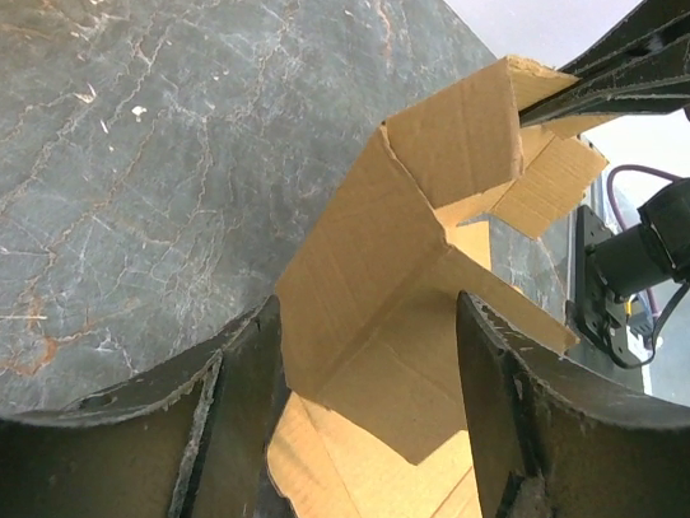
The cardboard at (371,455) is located 12.6 cm from the end effector's fingertips.
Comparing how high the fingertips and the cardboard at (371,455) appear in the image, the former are higher.
